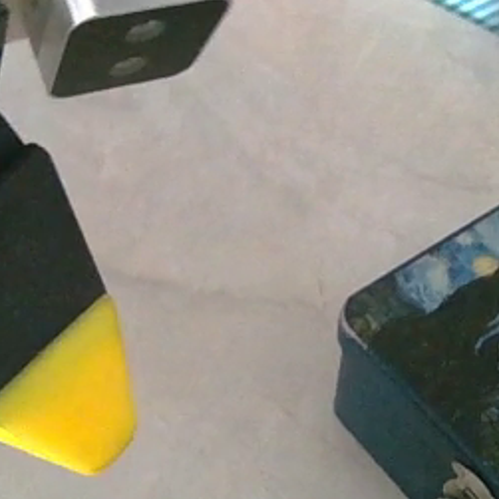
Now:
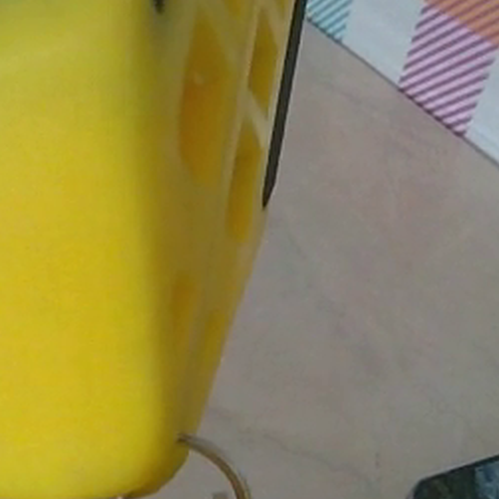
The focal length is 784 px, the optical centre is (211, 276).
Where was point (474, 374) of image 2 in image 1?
[394, 186]
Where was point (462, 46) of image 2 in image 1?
out of view
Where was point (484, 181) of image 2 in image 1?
out of view
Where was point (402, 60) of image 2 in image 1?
out of view
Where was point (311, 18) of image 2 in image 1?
out of view
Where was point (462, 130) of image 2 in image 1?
out of view
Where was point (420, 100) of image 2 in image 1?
out of view
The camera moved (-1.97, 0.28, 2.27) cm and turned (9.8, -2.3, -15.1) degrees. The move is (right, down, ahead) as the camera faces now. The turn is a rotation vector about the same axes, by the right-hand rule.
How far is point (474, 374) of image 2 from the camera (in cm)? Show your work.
Match in image 1: (394, 186)
Lens distortion: small
Corrected for the turn = (394, 186) rotated by (-9.8, 2.3, 15.1) degrees = (427, 374)
Parallax in x = 427 - 474 = -47 px
Pixels from centre = 427 - 211 = 216 px
Depth = (focal length · move right - pixels from centre · move ahead) / parallax = (784 · (-1.97) - 216 · 2.27) / (-47) = (-1544.48 - 490.32) / (-47) = -2034.8 / (-47) = 43.3 cm
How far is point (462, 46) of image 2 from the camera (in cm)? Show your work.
Match in image 1: out of view, so can't triangulate
Depth by eye ≈ 61.4 cm
